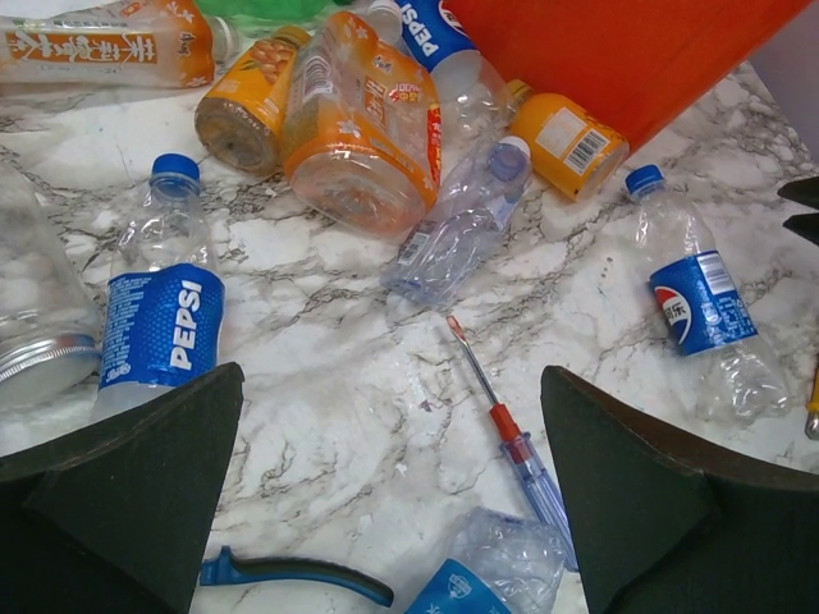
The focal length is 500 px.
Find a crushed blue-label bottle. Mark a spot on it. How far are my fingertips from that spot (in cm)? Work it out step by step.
Where the fingertips would meet: at (390, 377), depth ≈ 14.9 cm
Crushed blue-label bottle: at (695, 291), depth ≈ 41.1 cm
Forward = object depth - fingertip depth = 41.1 - 14.9 = 26.2 cm
Right of the fingertips ≈ 23.9 cm
Down from the fingertips ≈ -3.7 cm
Distance = sqrt(forward^2 + right^2 + down^2) = sqrt(26.2^2 + 23.9^2 + (-3.7)^2) = 35.7 cm
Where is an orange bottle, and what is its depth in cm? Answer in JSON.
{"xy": [576, 150], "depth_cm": 40.7}
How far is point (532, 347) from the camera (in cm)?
39.7
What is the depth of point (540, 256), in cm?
43.1
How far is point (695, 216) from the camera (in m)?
0.48
